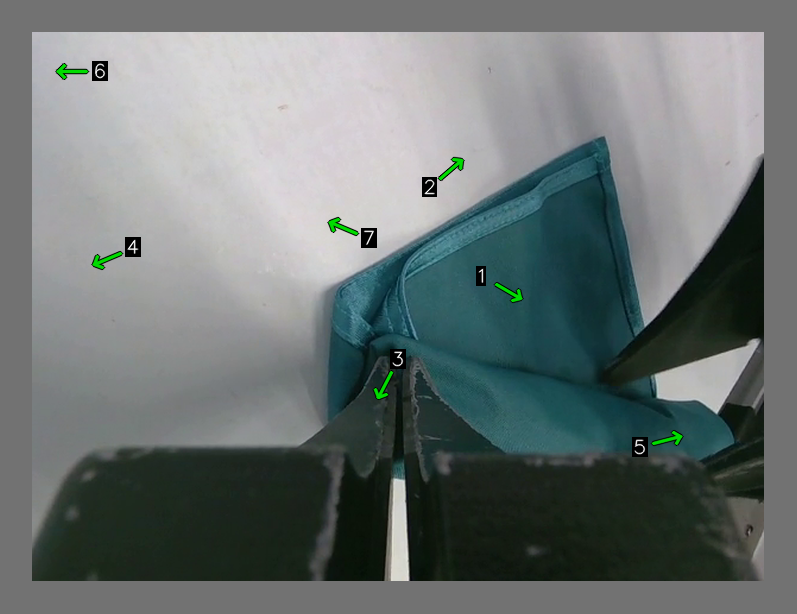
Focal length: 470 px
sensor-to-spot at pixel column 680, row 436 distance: 23.2 centimeters
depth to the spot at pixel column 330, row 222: 14.3 centimeters
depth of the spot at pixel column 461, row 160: 17.3 centimeters
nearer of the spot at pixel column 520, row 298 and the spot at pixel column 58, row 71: the spot at pixel column 58, row 71
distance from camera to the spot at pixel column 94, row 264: 10.8 centimeters
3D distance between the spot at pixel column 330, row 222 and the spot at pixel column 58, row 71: 7.2 centimeters
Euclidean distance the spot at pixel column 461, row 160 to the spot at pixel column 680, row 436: 18.1 centimeters
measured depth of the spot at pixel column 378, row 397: 10.7 centimeters
